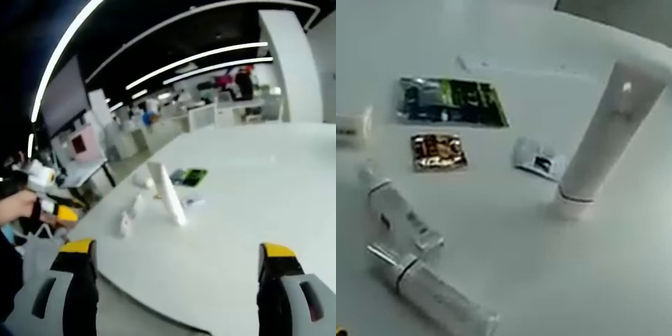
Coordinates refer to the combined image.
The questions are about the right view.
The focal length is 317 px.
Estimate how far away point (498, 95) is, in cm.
50.0
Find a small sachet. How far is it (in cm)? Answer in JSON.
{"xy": [537, 158], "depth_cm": 41.3}
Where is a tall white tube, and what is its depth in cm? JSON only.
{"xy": [600, 141], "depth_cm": 28.4}
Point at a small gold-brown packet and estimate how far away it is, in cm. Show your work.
Pixel: (440, 149)
Opposite edges: (411, 152), (464, 152)
Size in the image = 464 − 411 = 53 px
Actual size ≈ 6.4 cm
Depth = focal length × actual size ÷ size in the image = 317 × 6.4 ÷ 53 = 38.3 cm
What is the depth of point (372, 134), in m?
0.35
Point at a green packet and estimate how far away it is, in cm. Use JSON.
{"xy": [450, 102], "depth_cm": 43.8}
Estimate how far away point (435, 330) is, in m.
0.23
